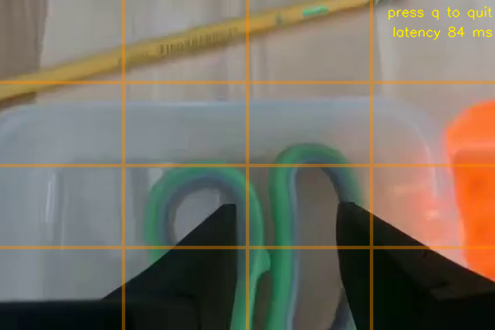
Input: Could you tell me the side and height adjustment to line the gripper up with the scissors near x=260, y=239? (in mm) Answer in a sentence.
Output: Aligning the claw with the scissors near x=260, y=239 in the tool frame takes 7 millimeters to the left and 12 millimeters down.
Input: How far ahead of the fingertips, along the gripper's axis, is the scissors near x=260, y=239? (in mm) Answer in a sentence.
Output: The gripper's remaining advance to be level with the scissors near x=260, y=239 is 7 millimeters.
